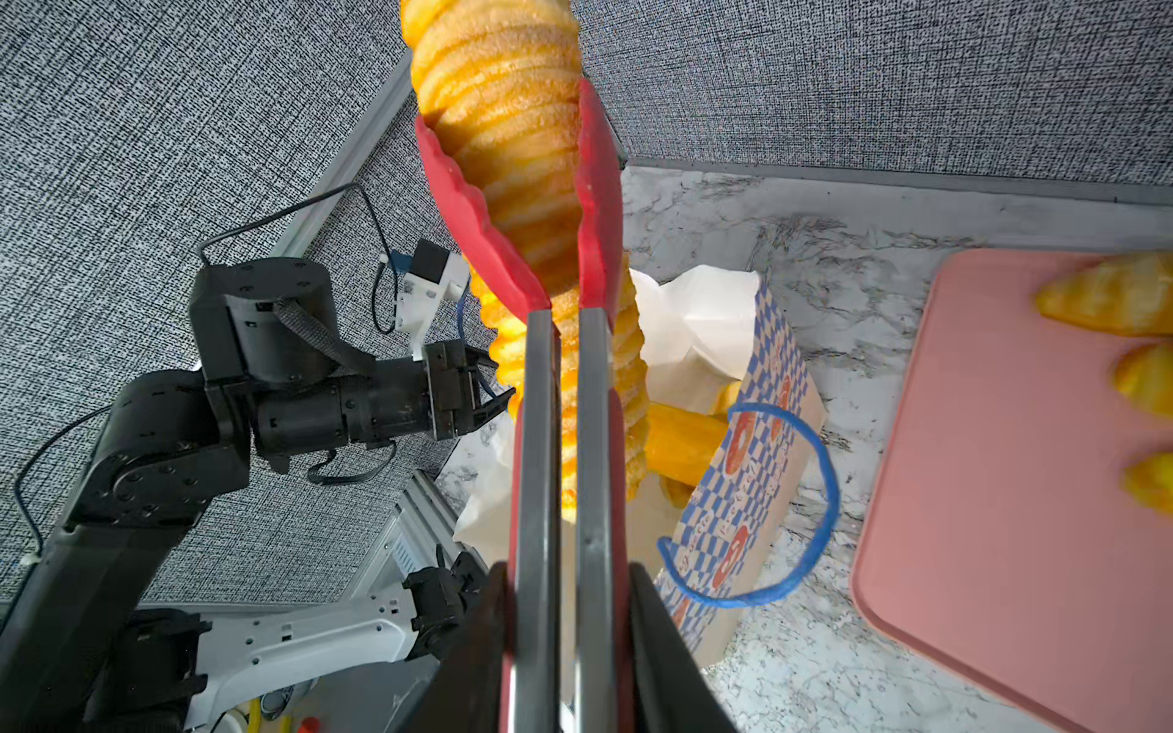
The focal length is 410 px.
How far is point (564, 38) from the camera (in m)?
0.123
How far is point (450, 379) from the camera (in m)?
0.308
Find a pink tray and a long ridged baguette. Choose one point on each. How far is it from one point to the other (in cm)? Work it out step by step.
Pink tray: pixel (1012, 573), depth ~ 33.9 cm
Long ridged baguette: pixel (495, 62), depth ~ 11.8 cm
Gap across the image ~ 46.1 cm
Depth gap = 33.9 - 11.8 = 22.1 cm
Total distance = sqrt(gap across the image**2 + depth gap**2) = sqrt(46.1**2 + 22.1**2) = 51.1 cm
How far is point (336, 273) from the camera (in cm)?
62.2
